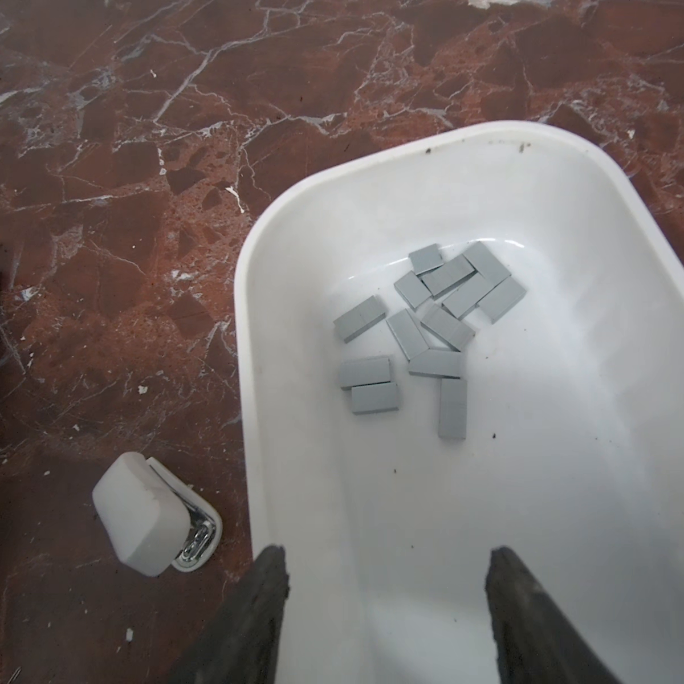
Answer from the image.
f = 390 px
1. What's the lateral misalignment of the white tray at (626, 466) relative to the jaws? A rough figure will do.
Right: 11 cm.
2. Along the line the hand is pointing, how far ahead of the fingertips does the white tray at (626, 466) lie? A rough figure will do.
Around 7 cm.
